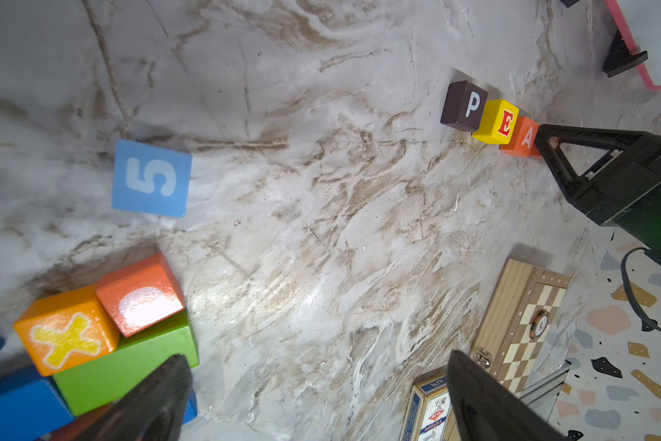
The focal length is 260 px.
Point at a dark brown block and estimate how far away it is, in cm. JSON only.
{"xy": [466, 96], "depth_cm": 20.0}
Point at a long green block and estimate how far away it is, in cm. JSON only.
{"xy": [94, 384], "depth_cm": 12.9}
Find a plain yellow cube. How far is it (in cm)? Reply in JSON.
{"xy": [495, 131], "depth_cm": 22.0}
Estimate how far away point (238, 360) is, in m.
0.182
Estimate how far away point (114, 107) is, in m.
0.119
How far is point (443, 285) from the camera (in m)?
0.275
